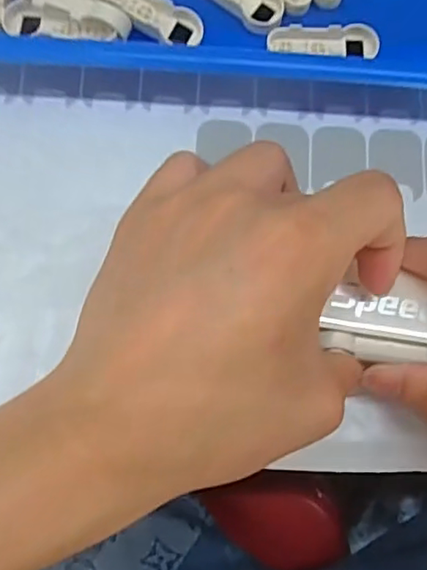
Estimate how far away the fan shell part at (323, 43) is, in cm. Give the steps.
Edge pixels: (267, 35), (379, 42)
Actual size ≈ 5.2 cm
Apparent size = √((379 − 267)² + (42 − 35)²) = 112 px
Focal length ≈ 580 px
Depth = focal length × actual size ÷ apparent size = 580 × 5.2 ÷ 112 = 26.9 cm
